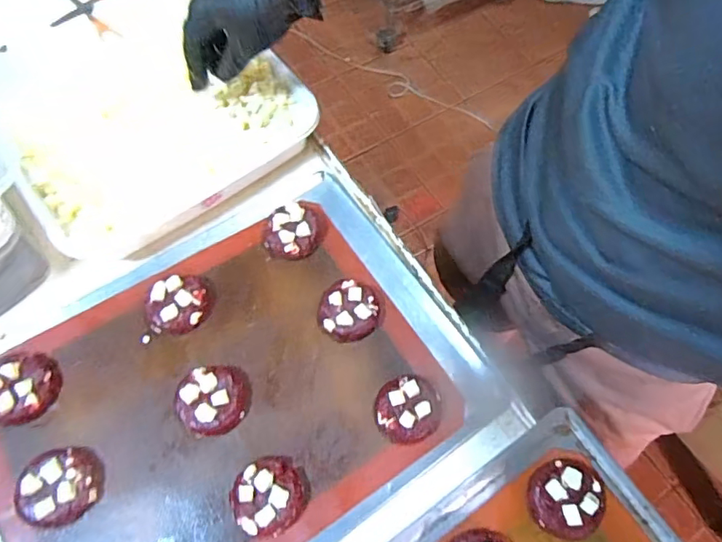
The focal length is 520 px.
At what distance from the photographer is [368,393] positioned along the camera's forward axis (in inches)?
20.26

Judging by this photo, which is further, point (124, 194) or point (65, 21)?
point (65, 21)

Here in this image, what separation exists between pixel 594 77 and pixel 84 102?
0.576 m

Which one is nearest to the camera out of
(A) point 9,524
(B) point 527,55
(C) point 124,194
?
(A) point 9,524

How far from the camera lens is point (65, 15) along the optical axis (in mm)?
715

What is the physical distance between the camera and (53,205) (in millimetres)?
561

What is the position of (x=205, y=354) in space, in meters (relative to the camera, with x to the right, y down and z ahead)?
(-0.152, 0.082, 0.523)

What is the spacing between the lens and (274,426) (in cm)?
49.5

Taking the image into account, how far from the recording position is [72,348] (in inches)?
20.60

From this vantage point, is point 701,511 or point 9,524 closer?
point 9,524

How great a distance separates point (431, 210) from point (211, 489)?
3.895 feet

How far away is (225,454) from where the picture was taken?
48.2 cm

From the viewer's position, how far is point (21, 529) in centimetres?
46.6

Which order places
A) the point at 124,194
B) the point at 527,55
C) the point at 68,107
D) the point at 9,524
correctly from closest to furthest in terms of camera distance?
the point at 9,524
the point at 124,194
the point at 68,107
the point at 527,55

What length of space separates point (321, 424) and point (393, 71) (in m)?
1.537

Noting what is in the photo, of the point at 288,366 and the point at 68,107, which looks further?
the point at 68,107

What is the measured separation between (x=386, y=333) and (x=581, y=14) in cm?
186.6

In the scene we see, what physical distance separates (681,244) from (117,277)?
51.2 centimetres

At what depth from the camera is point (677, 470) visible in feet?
4.005

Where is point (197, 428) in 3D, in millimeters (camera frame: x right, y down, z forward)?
(-146, 142, 479)

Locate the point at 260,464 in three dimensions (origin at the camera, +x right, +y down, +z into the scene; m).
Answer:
(-0.089, 0.173, 0.473)

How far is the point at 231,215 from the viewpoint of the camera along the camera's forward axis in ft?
1.922

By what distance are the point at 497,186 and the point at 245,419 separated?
0.345 m
